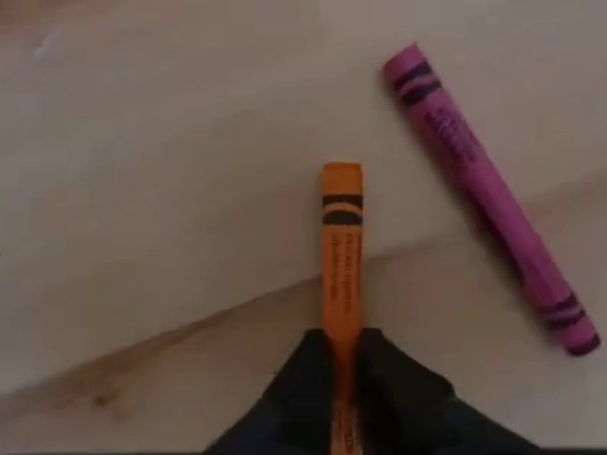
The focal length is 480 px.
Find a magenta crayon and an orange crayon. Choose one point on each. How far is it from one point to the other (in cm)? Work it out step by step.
Magenta crayon: at (492, 198), depth: about 9.6 cm
Orange crayon: at (341, 250), depth: about 9.5 cm
Difference across the image: about 3.3 cm
Depth difference = 9.6 - 9.5 = 0.1 cm
Distance = sqrt(difference across the image^2 + depth difference^2) = sqrt(3.3^2 + 0.1^2) = 3.3 cm
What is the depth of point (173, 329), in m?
0.101
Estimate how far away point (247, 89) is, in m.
0.094
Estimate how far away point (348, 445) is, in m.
0.096
